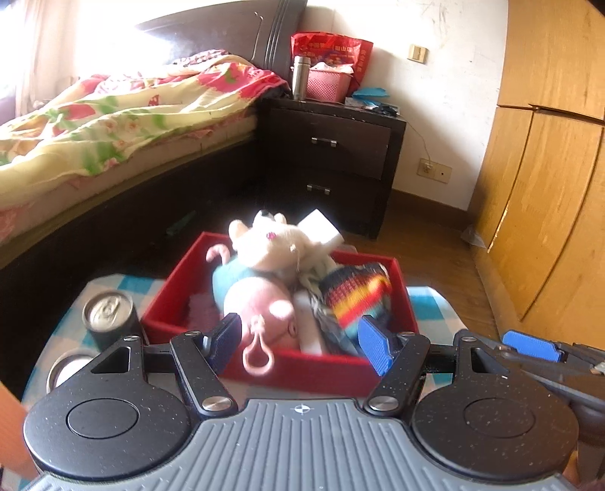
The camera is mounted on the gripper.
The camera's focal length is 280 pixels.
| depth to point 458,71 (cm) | 91.8 |
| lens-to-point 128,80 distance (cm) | 91.7 |
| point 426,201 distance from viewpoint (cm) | 126.3 |
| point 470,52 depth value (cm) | 84.5 |
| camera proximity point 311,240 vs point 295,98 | point 311,240 |
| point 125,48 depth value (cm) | 116.2 |
